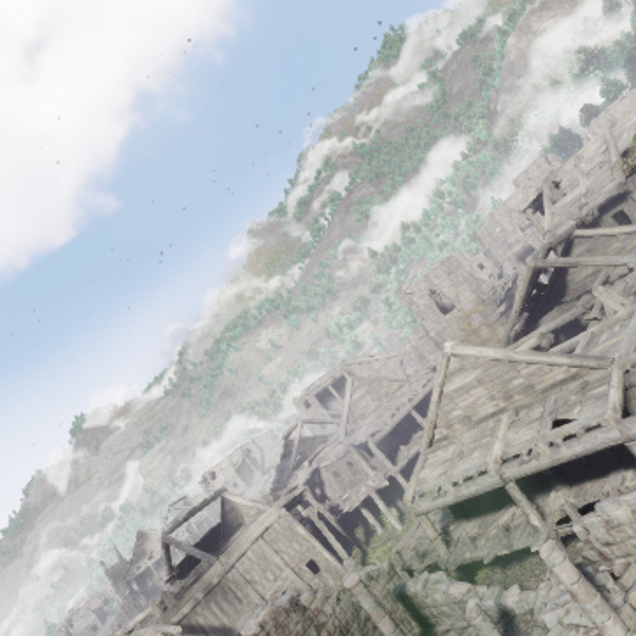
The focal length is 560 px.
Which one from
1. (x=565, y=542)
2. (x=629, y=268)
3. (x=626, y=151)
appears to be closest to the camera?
(x=565, y=542)

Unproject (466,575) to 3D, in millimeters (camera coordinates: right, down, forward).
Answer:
(6124, 10773, 23063)

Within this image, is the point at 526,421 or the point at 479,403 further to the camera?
the point at 479,403

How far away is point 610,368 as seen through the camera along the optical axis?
57.4 ft

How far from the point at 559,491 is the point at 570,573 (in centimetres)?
754

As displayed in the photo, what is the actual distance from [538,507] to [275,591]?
17.7m

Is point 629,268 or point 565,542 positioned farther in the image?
point 629,268

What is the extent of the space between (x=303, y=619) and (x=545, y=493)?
31.4 ft

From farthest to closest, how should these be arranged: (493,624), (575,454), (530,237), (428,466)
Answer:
(530,237), (428,466), (575,454), (493,624)

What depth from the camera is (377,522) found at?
35680 millimetres

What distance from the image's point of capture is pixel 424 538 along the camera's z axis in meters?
24.4

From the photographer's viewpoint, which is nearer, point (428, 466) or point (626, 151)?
point (428, 466)

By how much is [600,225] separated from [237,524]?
2876cm

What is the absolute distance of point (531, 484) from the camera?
2046cm

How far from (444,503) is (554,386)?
5.77 metres

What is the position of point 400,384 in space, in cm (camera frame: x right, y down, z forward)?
(617, 526, 4300)

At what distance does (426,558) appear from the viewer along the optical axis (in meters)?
22.6

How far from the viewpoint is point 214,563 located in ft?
98.0

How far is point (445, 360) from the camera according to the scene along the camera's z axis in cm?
2082

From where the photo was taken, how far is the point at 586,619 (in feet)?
45.6

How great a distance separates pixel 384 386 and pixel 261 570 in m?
16.9

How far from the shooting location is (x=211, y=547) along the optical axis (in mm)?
38422

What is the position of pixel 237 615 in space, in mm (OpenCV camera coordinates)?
(-4302, 15806, 28519)
